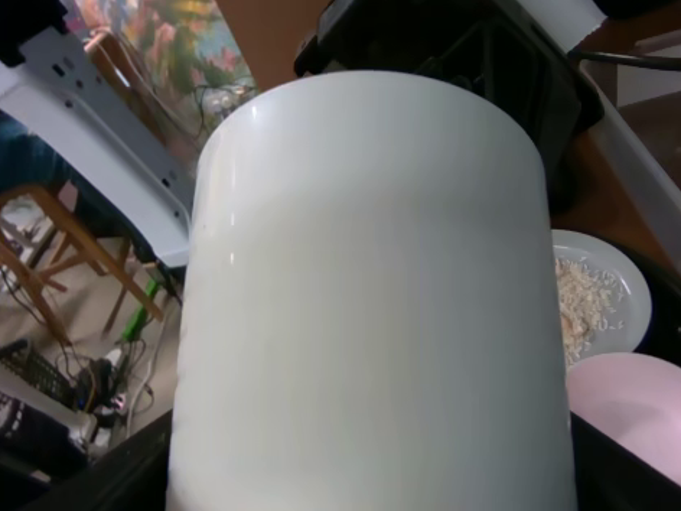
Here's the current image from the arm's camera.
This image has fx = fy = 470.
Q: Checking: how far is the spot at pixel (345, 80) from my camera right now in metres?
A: 0.075 m
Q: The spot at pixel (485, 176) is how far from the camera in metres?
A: 0.076 m
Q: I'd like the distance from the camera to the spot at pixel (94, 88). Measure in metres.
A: 0.359 m
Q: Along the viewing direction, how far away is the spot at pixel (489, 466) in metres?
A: 0.063 m
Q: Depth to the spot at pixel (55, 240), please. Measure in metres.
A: 2.419 m
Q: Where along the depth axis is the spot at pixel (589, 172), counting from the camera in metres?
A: 0.571 m
